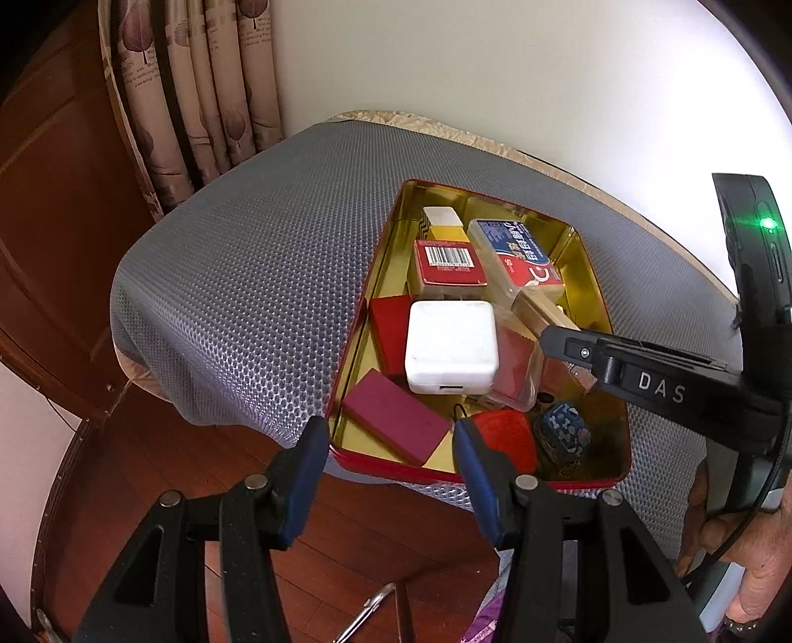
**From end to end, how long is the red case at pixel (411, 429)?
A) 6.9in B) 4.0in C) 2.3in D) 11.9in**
C

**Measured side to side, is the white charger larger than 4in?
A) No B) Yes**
A

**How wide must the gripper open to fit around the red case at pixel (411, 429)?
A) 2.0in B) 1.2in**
B

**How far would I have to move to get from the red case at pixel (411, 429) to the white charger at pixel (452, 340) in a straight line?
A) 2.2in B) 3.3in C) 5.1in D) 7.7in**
A

